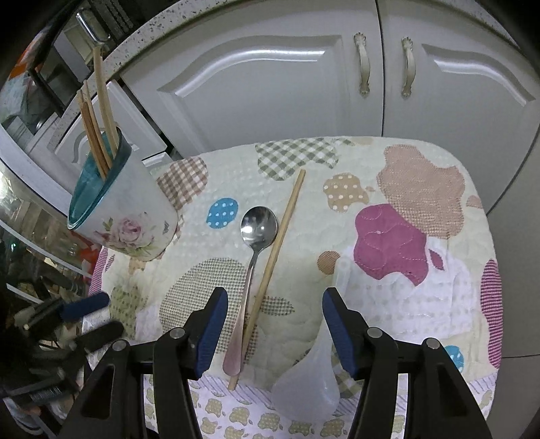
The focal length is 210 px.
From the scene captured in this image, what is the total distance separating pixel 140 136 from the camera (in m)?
0.349

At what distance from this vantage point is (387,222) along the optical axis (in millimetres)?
176

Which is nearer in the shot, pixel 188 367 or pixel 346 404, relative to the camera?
pixel 188 367

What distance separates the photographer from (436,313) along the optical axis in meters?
0.125

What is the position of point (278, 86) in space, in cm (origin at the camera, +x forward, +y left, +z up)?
(26.6, -0.9, 24.3)

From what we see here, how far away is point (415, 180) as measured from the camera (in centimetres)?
18.3

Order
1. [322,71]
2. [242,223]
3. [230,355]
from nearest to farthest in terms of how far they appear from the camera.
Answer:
[230,355] → [242,223] → [322,71]

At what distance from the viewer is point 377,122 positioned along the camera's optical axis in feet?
0.957

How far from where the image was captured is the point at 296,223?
0.203 metres

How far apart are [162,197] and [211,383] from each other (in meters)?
0.214

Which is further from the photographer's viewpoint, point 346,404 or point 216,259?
point 216,259

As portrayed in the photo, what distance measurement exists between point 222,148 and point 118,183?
11.56 inches

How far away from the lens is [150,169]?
42.1 cm

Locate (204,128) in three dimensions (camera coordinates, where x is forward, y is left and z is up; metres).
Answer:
(0.358, 0.136, 0.222)

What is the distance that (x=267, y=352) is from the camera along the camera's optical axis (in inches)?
6.11

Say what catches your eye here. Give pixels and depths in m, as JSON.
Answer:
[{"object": "translucent plastic spoon", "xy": [314, 378], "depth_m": 0.135}, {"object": "patchwork quilted cover", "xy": [405, 236], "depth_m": 0.164}, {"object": "pink handle", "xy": [251, 267], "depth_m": 0.194}]

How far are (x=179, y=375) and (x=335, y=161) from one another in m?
0.241

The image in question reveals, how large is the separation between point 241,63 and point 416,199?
0.304 metres
